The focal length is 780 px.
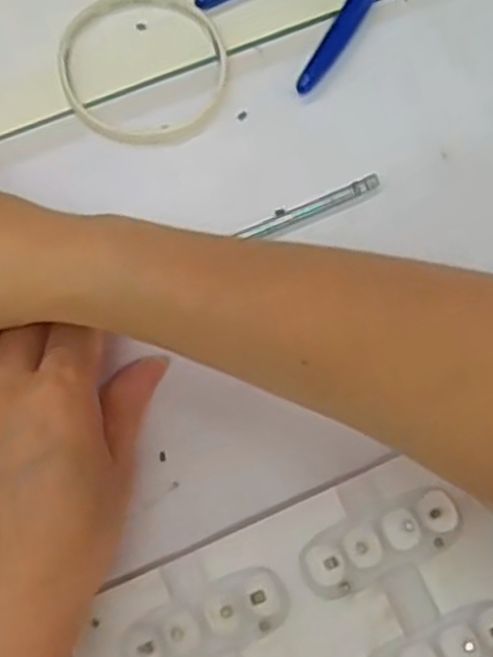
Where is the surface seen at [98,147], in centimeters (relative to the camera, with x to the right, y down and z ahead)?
(-6.9, -8.4, 36.8)

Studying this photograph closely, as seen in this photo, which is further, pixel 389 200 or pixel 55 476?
pixel 389 200

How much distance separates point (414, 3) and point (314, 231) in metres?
0.138

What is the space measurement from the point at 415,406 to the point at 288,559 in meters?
0.105

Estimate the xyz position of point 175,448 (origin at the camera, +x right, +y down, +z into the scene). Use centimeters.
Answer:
(-3.0, 5.1, 32.9)

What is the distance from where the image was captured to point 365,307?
0.734 ft

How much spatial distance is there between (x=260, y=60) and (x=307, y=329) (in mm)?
201

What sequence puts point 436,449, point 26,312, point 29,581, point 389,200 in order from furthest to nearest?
point 389,200
point 26,312
point 29,581
point 436,449

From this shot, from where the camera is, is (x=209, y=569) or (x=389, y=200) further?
(x=389, y=200)

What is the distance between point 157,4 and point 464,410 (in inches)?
11.04

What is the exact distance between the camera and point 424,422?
0.217m

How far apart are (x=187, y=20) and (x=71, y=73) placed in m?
0.063

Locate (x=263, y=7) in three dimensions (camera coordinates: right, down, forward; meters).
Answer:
(0.008, -0.159, 0.397)

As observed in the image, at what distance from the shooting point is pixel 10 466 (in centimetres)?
25.9

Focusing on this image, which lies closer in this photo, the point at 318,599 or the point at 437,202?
the point at 318,599

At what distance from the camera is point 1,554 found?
250 mm

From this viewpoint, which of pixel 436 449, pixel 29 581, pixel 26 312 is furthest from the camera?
pixel 26 312

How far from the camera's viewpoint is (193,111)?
37.6 centimetres

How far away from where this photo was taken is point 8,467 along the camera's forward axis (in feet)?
0.849

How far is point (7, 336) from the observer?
0.295 meters

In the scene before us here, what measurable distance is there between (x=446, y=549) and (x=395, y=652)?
0.043 m

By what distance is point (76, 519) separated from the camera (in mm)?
258

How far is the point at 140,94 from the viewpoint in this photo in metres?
0.380
